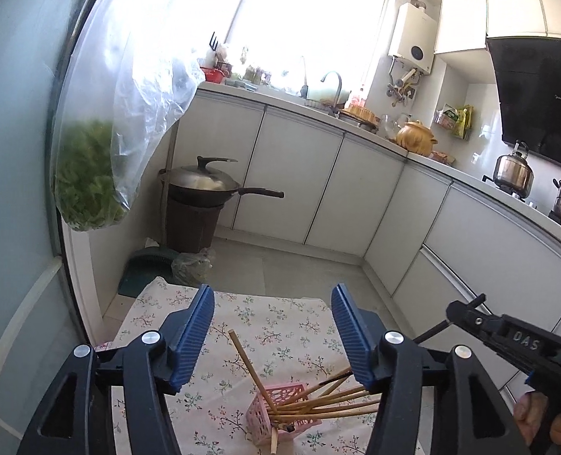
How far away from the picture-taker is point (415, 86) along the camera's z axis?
1.49 m

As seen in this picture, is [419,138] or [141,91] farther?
[419,138]

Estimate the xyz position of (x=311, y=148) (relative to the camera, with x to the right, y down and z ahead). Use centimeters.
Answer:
(15.1, -38.0, 115.4)

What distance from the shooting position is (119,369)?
0.06 metres

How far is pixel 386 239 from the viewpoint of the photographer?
50.81 inches

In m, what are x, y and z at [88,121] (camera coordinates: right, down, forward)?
(-0.161, -0.090, 0.148)

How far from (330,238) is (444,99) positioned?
4.286 feet

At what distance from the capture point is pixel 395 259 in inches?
46.61

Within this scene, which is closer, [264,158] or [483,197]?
[483,197]

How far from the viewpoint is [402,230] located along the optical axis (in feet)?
3.83

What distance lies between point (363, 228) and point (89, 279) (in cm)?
133.2

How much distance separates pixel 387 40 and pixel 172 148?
70.14 inches

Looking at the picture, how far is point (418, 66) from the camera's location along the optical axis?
4.334ft

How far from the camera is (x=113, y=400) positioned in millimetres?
252

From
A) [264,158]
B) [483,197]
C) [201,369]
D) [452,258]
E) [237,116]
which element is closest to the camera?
[201,369]

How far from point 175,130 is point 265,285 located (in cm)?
75.3

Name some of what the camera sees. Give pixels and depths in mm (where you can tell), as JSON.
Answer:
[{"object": "lidded wok", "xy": [210, 183], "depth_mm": 897}, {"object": "golden clay pot", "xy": [416, 139], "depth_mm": 1121}, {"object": "pink holder", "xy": [260, 423], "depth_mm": 267}, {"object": "chopsticks", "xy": [344, 414]}]

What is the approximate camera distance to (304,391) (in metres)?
0.29
